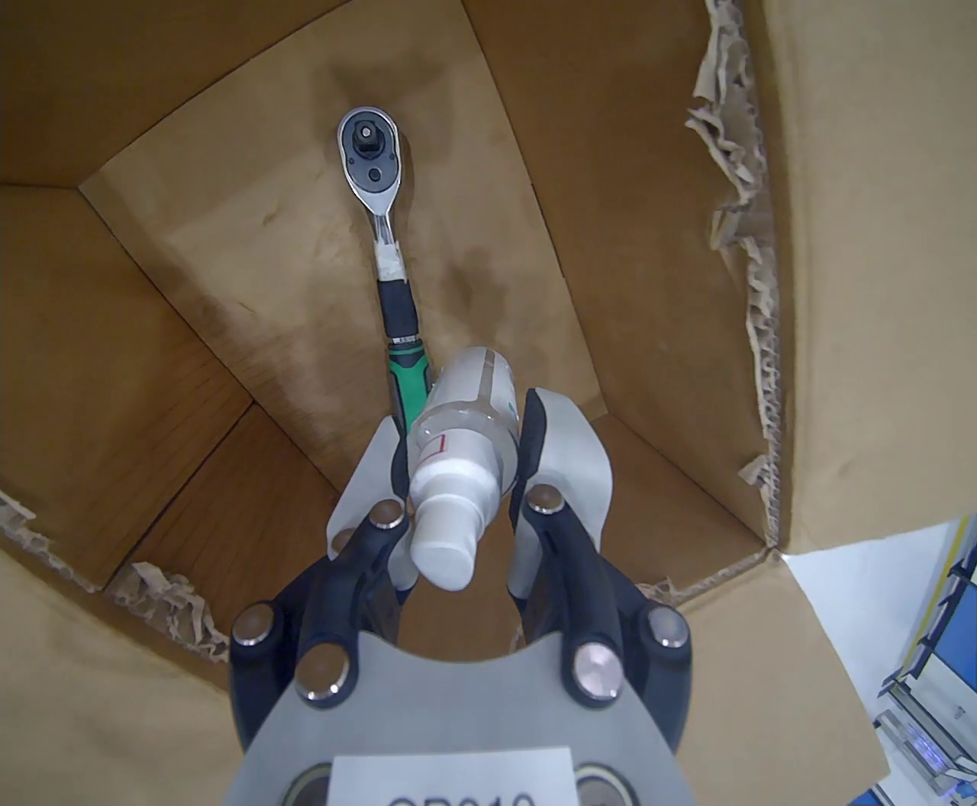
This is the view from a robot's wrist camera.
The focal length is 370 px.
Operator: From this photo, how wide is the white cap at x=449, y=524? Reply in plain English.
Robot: Probably around 0.6in.
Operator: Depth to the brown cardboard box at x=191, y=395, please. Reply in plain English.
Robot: Roughly 7.7in.
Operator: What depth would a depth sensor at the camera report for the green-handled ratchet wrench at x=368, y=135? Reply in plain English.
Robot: 7.0in, roughly.
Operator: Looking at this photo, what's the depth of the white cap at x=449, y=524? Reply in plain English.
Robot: The depth is 3.3in.
